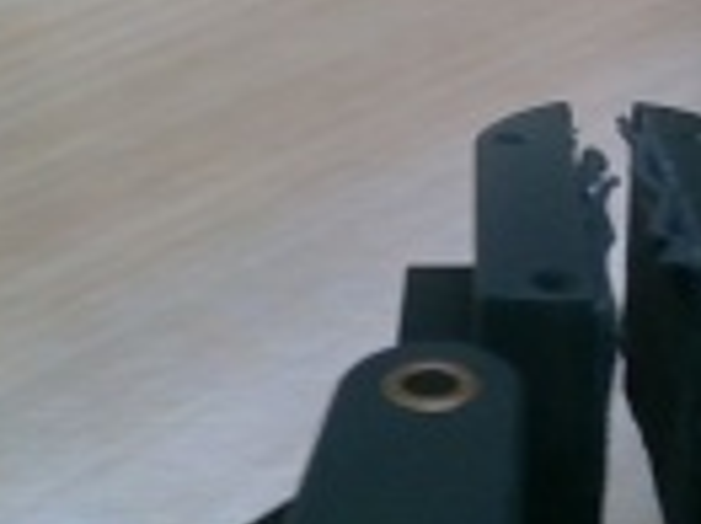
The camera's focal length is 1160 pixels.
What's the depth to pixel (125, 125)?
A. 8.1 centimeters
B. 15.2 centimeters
B
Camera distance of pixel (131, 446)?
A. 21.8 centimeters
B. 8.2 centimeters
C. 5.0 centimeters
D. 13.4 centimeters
D
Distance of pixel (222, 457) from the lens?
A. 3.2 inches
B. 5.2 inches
B
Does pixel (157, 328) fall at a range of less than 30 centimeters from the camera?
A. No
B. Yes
B
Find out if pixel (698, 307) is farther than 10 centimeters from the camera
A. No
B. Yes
A
